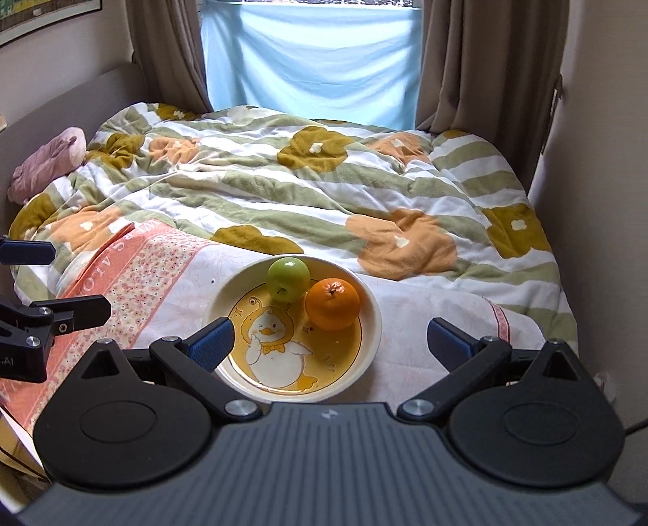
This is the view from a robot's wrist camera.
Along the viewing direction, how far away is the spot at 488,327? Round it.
approximately 0.34 metres
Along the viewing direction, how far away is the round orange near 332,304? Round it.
approximately 0.32 metres
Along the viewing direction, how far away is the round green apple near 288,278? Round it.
approximately 0.34 metres
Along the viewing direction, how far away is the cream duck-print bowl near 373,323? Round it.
approximately 0.32 metres
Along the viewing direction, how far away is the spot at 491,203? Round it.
approximately 0.86 metres
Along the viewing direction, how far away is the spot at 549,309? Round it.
approximately 0.51 metres
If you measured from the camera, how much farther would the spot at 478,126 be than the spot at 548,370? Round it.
approximately 0.96 metres
